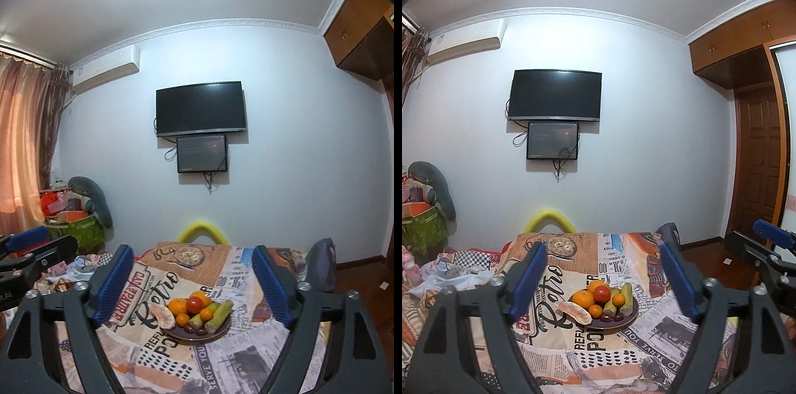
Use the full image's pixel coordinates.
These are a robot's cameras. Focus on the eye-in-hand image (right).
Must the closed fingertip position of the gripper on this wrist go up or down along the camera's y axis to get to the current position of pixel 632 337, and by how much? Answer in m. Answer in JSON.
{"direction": "down", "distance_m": 0.297}

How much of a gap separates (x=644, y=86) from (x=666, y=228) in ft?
4.336

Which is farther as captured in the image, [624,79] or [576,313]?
[624,79]

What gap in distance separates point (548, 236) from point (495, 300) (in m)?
0.745

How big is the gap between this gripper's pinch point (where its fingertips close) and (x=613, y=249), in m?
0.662

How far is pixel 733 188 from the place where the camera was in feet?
6.023

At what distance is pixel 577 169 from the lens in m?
1.472

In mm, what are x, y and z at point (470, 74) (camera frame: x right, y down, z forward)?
(-1132, -1054, 1070)

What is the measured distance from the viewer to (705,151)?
1.741 metres

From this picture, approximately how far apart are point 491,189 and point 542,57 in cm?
119.7

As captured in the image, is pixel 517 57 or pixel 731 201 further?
pixel 731 201

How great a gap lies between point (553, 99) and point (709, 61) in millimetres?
1551

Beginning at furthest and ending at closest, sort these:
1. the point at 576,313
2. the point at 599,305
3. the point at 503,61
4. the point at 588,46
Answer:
the point at 588,46
the point at 503,61
the point at 599,305
the point at 576,313

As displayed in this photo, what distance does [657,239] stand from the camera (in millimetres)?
914

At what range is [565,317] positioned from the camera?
0.398 meters

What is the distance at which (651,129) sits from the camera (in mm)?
1551

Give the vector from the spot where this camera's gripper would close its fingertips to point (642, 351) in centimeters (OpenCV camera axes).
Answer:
(8.8, 30.4, 16.4)

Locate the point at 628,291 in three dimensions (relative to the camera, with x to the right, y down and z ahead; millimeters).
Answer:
(79, 262, 467)

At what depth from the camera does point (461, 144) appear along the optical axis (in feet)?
3.896

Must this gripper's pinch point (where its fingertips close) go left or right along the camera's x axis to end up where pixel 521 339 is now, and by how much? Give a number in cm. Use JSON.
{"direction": "left", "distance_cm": 18.3}

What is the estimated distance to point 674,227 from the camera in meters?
1.609

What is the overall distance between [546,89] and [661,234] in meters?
1.566

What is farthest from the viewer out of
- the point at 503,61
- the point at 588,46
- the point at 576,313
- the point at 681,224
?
the point at 681,224

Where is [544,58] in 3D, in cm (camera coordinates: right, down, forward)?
(-46.9, -117.1, 121.0)

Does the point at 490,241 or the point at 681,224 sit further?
the point at 681,224

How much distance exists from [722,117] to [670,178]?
1.109 m

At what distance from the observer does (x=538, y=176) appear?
1409 millimetres
